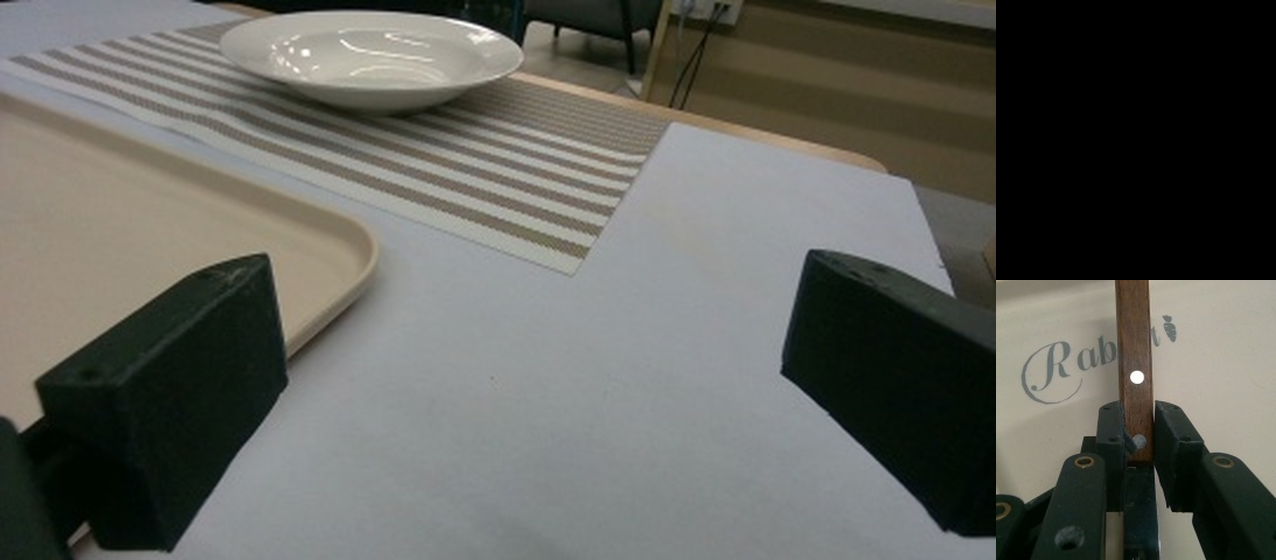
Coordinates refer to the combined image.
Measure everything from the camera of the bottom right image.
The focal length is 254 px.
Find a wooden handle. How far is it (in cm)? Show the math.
Location: (1134, 367)
Opposite edges: (1119, 371), (1152, 370)
Size in pixels = sqrt((1152 - 1119)^2 + (371 - 370)^2) = 33 px
Physical size ≈ 1.3 cm
Distance = focal length * physical size / size in pixels = 254 * 1.3 / 33 = 10.0 cm
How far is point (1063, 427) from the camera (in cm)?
11.9
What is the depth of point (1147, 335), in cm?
10.2
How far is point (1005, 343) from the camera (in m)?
0.125
